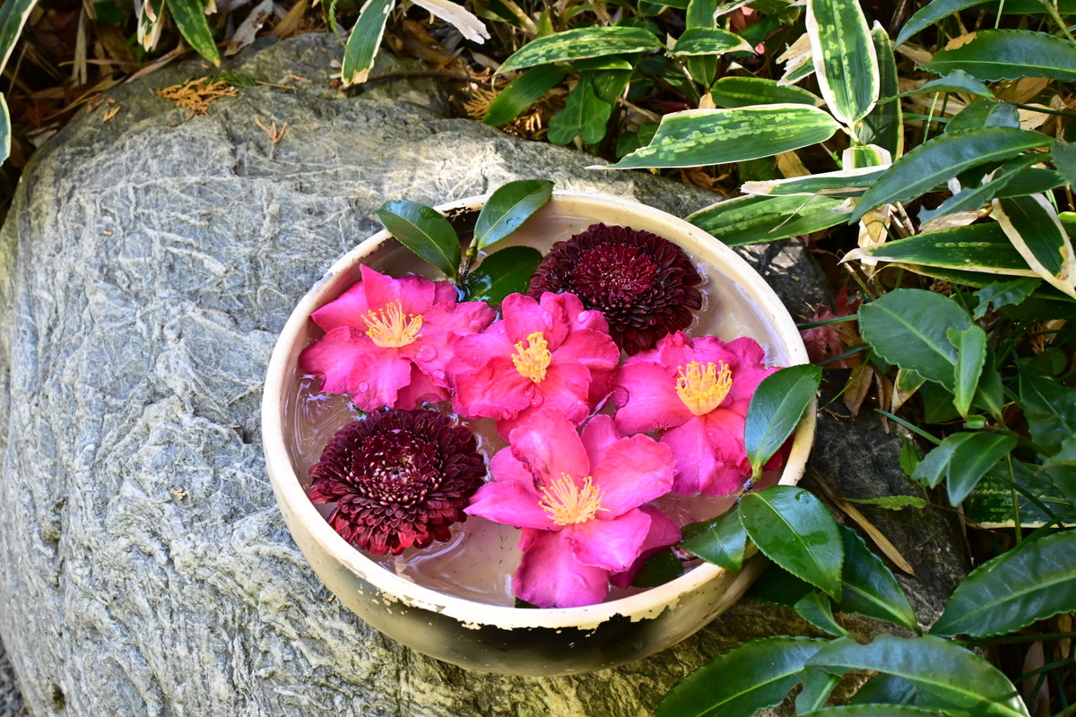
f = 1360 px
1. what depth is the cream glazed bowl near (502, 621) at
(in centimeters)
62.6 cm
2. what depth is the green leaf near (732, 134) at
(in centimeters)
80.0 cm
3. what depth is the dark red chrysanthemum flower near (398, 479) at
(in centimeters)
67.0 cm
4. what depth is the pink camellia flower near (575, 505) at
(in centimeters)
66.8 cm
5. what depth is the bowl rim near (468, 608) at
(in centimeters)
63.1 cm
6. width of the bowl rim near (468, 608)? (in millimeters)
268 mm
